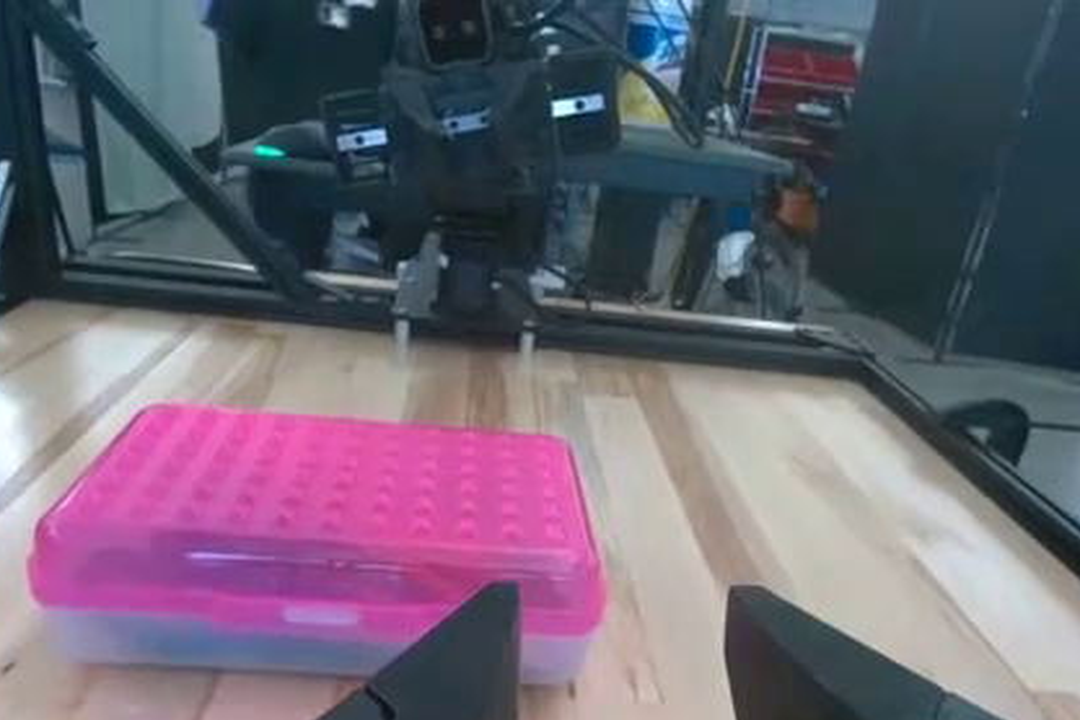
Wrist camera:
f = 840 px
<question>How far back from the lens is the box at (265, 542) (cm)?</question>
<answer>approximately 30.1 cm</answer>
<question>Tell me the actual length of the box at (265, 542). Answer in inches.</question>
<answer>approximately 7.9 in</answer>
